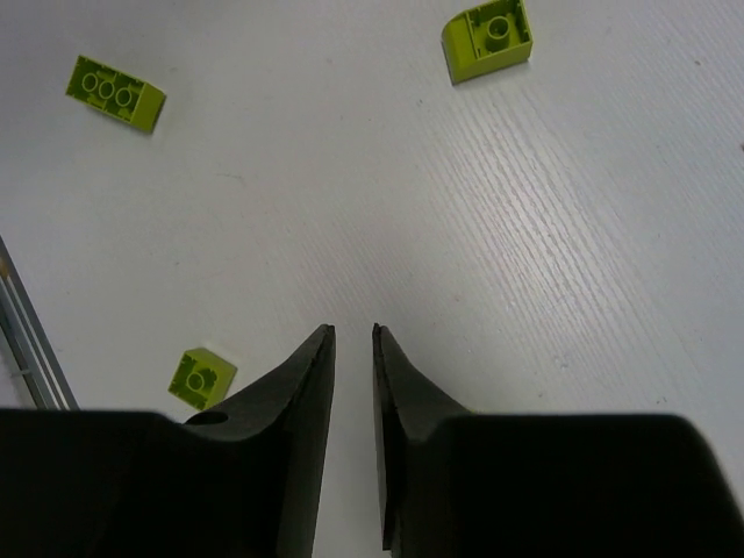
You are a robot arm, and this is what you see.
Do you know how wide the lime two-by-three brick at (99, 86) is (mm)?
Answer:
31 millimeters wide.
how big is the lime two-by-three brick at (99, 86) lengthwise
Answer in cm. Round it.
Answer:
It measures roughly 7 centimeters.
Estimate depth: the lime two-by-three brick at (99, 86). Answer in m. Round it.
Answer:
0.33 meters.
